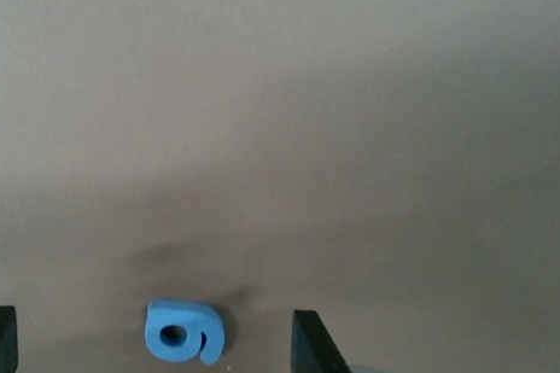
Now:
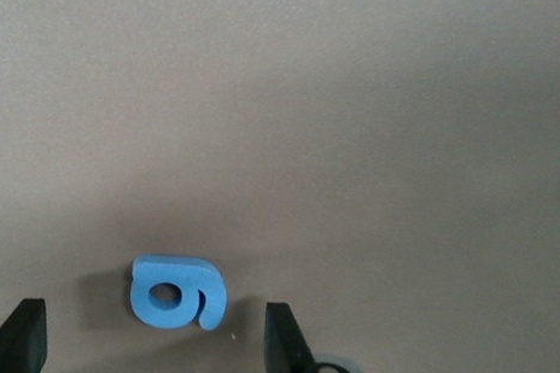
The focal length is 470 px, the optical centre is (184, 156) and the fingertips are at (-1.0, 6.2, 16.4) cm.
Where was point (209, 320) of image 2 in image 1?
[209, 356]
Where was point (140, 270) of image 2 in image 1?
[154, 314]
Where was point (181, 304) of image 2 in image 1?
[186, 343]
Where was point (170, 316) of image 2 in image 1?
[176, 352]
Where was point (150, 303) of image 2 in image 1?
[160, 341]
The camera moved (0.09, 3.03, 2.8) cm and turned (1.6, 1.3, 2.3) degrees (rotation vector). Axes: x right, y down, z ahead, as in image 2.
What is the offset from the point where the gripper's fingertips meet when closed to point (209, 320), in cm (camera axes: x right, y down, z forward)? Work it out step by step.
Match in image 1: (209, 356)
Lens distortion: small
With the camera's turn undone = (209, 356) rotated by (-1.6, -1.3, -2.3) degrees = (207, 370)
Disparity in y = 370 - 320 = 50 px
Pixels from centre = 370 - 156 = 214 px
Depth = (focal length × move down - pixels from centre × move ahead) / disparity = (470 × 3.03 - 214 × 2.8) / 50 = (1424.1 - 599.2) / 50 = 824.9 / 50 = 16.5 cm
Right of the camera = (x - centre x) × depth / focal length = (209 - 184) × 16.5 / 470 = 0.9 cm
Down from the camera = (y - centre y) × depth / focal length = (320 - 156) × 16.5 / 470 = 5.8 cm
Offset = (right, down, depth) - fingertips = (0.9, 5.8, 16.5) - (-1.0, 6.2, 16.4) = (1.9, -0.4, 0.1) cm
Between the fingers? yes
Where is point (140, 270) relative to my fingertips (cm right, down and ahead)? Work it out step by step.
Match in image 1: (154, 314)
Lens distortion: small
With the camera's turn undone = (154, 314) rotated by (-1.6, -1.3, -2.3) degrees = (150, 330)
Disparity in y = 330 - 270 = 60 px
Pixels from centre = 330 - 156 = 174 px
Depth = (focal length × move down - pixels from centre × move ahead) / disparity = (470 × 3.03 - 174 × 2.8) / 60 = (1424.1 - 487.2) / 60 = 936.9 / 60 = 15.6 cm
Right of the camera = (x - centre x) × depth / focal length = (140 - 184) × 15.6 / 470 = -1.5 cm
Down from the camera = (y - centre y) × depth / focal length = (270 - 156) × 15.6 / 470 = 3.8 cm
Offset = (right, down, depth) - fingertips = (-1.5, 3.8, 15.6) - (-1.0, 6.2, 16.4) = (-0.5, -2.4, -0.8) cm
Between the fingers? no
